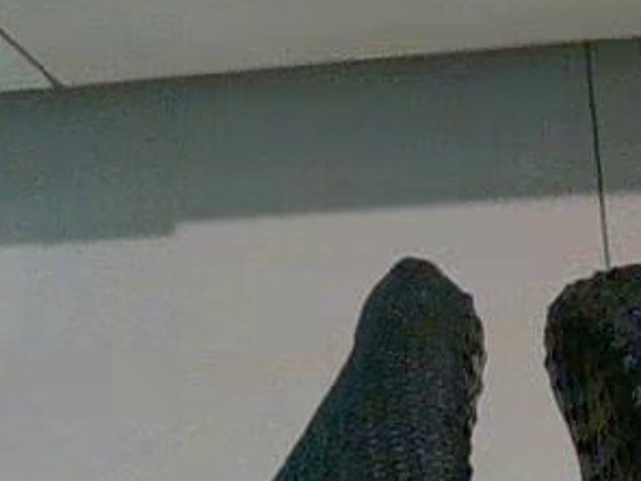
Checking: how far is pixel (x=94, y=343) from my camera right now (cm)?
approximately 76.7 centimetres
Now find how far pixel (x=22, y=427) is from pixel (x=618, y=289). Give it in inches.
approximately 29.2 inches
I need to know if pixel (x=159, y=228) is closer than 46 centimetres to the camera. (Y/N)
N
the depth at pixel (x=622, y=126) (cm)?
approximately 70.2 centimetres
